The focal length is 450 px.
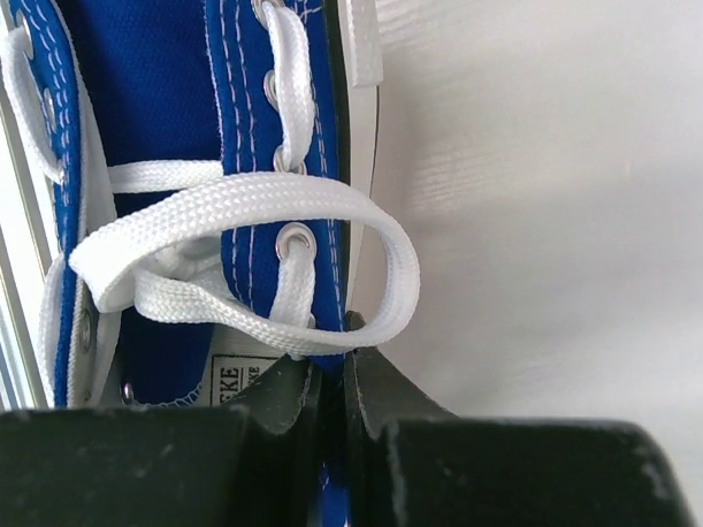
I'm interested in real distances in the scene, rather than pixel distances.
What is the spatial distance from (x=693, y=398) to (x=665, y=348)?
0.074ft

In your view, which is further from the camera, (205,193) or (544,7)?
(544,7)

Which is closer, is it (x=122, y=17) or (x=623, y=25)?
(x=122, y=17)

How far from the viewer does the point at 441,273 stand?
7.73 inches

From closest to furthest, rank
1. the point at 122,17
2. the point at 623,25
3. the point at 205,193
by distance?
the point at 205,193
the point at 122,17
the point at 623,25

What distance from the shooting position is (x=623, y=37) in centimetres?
16.9

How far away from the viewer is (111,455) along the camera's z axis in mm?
31

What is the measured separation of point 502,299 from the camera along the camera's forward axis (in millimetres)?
191

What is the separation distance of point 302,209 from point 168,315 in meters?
0.041

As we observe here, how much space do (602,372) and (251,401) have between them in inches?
6.38

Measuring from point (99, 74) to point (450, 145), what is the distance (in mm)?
130

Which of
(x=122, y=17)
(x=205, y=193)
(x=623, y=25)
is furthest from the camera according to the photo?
(x=623, y=25)

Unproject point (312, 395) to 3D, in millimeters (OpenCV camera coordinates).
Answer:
(-7, 24, 83)

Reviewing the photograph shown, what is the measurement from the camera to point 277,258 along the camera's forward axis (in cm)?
10.4

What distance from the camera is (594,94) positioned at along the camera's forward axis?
0.174m

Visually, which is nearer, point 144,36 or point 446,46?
point 144,36

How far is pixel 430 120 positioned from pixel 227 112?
0.112 m

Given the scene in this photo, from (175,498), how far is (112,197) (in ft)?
0.354

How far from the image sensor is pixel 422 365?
0.203 meters

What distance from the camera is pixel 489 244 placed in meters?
0.190

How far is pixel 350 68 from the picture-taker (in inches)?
4.49

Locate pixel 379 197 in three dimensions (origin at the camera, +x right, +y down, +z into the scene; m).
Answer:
(0.012, -0.029, 0.199)

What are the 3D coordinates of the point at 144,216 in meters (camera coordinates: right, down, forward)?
(-0.042, -0.009, 0.091)
